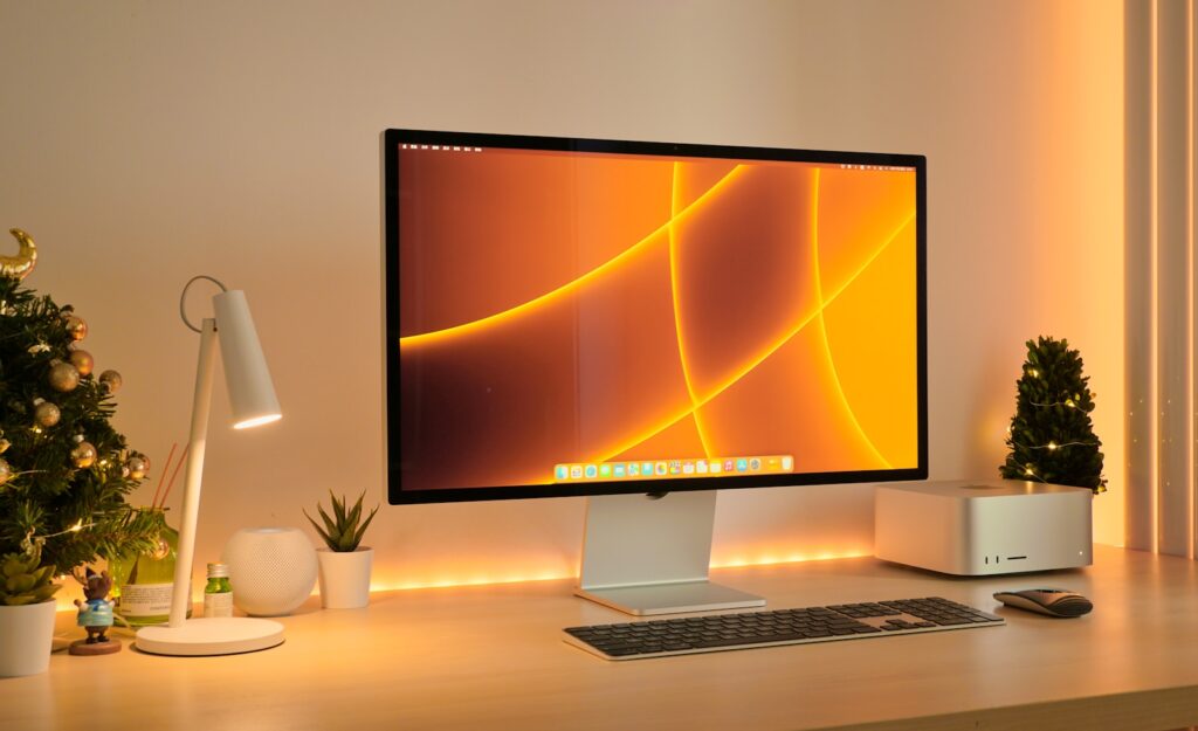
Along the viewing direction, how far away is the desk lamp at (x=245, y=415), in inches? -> 71.0 inches, roughly.
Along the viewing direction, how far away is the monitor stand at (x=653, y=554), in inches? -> 82.9 inches, roughly.
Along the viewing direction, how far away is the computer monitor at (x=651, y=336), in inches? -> 80.3 inches, roughly.
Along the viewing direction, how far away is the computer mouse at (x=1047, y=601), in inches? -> 76.6 inches, roughly.
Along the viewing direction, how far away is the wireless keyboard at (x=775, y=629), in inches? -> 73.5 inches, roughly.
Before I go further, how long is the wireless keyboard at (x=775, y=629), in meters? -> I'd guess 0.414 meters.
